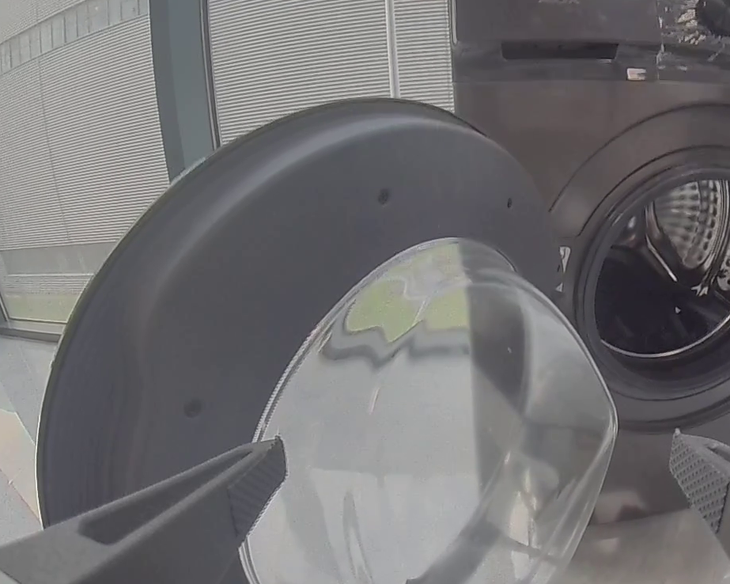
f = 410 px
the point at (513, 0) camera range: 31.9 cm.
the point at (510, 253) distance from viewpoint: 31.0 cm.
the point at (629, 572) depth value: 51.3 cm.
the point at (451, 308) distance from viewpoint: 25.3 cm.
